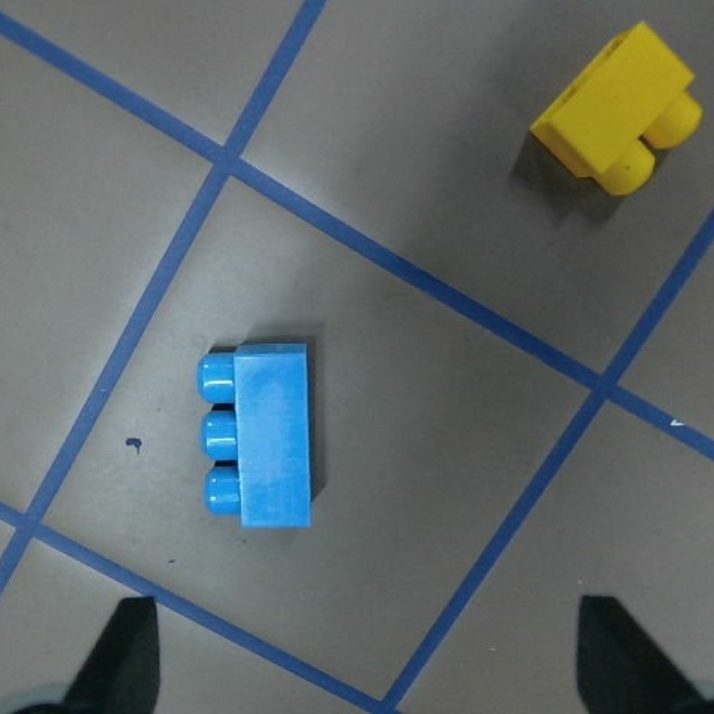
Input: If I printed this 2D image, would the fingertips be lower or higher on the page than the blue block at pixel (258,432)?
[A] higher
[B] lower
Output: [B] lower
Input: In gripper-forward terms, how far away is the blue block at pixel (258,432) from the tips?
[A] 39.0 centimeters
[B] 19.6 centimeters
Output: [B] 19.6 centimeters
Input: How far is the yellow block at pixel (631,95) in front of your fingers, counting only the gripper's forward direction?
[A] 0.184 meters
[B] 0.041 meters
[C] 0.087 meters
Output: [A] 0.184 meters
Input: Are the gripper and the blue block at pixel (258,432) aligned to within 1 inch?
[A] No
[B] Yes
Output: [A] No
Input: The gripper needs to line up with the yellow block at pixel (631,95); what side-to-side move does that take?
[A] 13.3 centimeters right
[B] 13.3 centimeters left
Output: [A] 13.3 centimeters right
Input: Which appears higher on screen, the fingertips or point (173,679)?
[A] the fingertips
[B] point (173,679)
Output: [A] the fingertips
